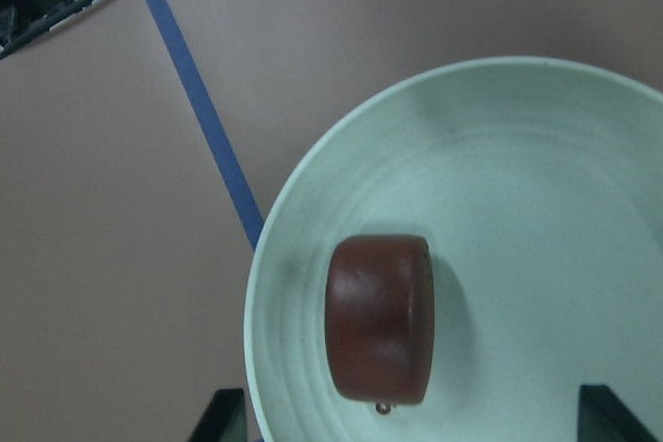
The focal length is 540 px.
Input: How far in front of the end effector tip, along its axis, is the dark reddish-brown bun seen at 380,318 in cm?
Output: Roughly 2.8 centimetres.
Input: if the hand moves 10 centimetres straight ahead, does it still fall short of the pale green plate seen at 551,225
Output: No.
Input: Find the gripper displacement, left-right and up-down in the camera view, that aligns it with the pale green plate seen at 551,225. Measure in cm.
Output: Right 6.2 centimetres and up 4.3 centimetres.
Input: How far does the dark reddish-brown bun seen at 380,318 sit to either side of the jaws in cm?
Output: Left 0.7 centimetres.
